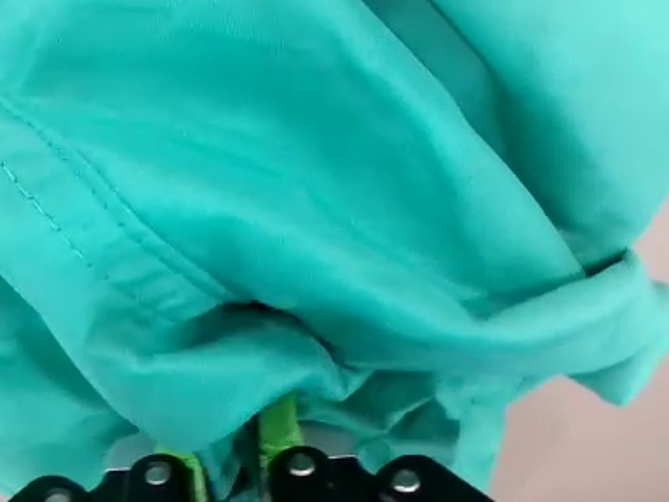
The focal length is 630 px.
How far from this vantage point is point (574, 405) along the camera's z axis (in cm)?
21.5

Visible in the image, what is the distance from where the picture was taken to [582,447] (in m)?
0.22

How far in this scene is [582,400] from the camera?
215mm

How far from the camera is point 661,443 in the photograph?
225 millimetres

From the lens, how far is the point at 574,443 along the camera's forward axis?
0.22 metres
